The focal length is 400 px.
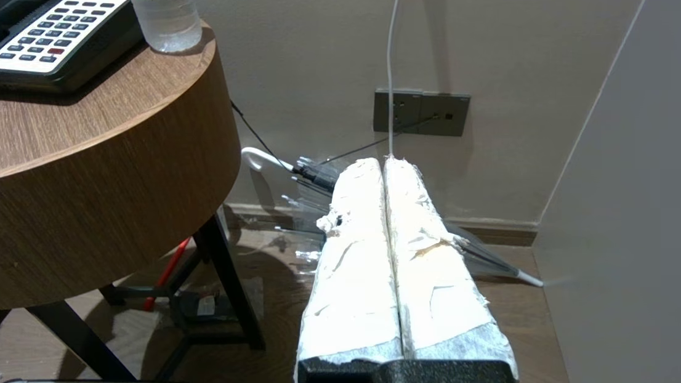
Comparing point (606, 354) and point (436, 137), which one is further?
point (436, 137)

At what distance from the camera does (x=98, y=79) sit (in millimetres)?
414

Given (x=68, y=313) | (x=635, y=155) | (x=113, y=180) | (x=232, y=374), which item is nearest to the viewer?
(x=113, y=180)

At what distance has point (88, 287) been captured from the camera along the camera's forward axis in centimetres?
39.9

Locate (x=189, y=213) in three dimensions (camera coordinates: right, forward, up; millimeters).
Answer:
(-166, 437, -25)

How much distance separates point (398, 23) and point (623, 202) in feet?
1.488

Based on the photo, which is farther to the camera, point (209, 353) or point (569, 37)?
point (209, 353)

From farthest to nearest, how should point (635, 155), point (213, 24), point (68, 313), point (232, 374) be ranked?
point (232, 374) → point (213, 24) → point (635, 155) → point (68, 313)

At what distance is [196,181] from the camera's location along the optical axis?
1.417 feet

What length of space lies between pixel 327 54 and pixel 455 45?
218 mm

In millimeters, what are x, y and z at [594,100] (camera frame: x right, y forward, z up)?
(456, 698, 164)

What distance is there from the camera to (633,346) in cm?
56.3

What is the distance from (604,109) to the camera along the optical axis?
66.8cm

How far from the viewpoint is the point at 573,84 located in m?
0.683

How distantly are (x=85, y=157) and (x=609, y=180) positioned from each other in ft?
2.394

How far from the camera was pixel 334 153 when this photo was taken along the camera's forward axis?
2.791ft

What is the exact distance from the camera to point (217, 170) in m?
0.463

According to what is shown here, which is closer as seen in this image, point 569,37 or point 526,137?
point 569,37

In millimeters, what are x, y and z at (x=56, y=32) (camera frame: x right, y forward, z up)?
(-289, 405, 162)

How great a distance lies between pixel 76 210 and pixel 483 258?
0.781 m

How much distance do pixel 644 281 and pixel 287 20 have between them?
2.200ft

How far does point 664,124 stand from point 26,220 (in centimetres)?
73.2

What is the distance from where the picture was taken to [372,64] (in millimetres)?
699
